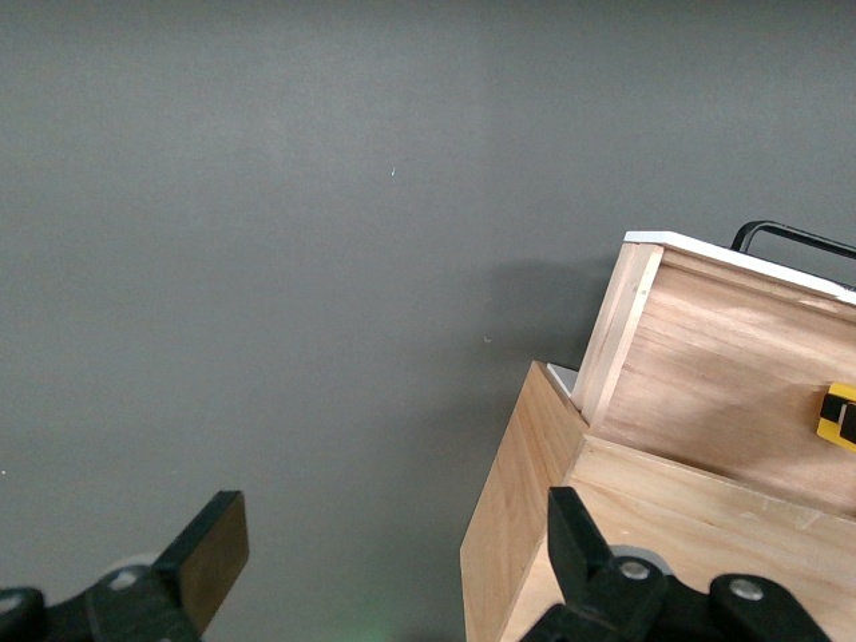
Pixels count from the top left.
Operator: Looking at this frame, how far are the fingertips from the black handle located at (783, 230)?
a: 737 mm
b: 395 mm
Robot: b
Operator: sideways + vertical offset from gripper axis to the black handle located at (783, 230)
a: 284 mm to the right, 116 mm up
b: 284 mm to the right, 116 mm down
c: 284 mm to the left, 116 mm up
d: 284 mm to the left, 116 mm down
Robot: a
